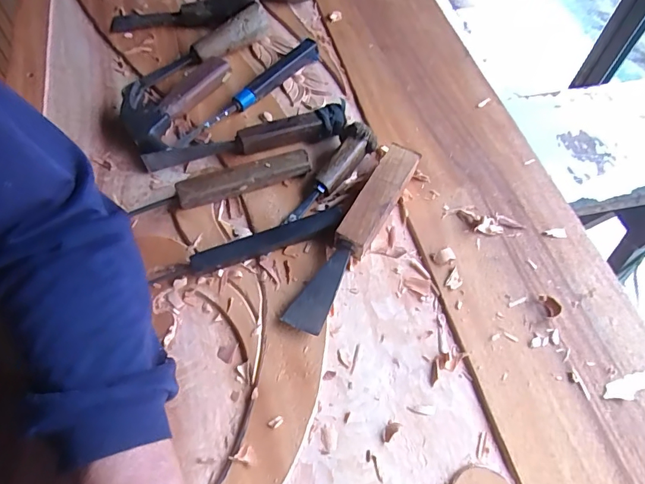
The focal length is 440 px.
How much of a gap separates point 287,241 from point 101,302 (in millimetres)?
172

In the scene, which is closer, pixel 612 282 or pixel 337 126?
pixel 612 282

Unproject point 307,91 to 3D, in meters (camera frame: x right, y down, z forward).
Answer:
(-0.018, -0.190, 0.553)

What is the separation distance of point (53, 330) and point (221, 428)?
144 mm

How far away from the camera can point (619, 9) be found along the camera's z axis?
3.823 feet

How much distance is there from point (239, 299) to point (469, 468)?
0.784 ft

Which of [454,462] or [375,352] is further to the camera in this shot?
[375,352]

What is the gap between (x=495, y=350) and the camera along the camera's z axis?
15.08 inches

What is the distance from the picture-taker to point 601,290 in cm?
41.3

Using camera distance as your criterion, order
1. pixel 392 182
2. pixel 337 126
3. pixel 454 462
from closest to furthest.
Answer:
pixel 454 462 → pixel 392 182 → pixel 337 126

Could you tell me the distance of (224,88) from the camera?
20.96 inches

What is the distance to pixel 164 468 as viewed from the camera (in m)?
0.29

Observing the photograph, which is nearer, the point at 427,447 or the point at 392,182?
the point at 427,447

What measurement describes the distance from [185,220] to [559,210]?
0.40 meters

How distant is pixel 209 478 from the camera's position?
335mm

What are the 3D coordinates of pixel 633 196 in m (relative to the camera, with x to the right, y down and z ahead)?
(0.379, -0.055, 0.507)

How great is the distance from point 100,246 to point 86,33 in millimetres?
421

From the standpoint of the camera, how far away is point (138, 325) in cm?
32.2

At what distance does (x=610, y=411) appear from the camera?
355 millimetres

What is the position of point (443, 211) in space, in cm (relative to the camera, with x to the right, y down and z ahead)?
(13.0, -3.3, 45.9)

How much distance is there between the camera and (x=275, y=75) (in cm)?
54.4

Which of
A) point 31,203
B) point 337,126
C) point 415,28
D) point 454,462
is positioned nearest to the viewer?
point 31,203

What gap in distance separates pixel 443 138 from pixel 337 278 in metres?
0.23
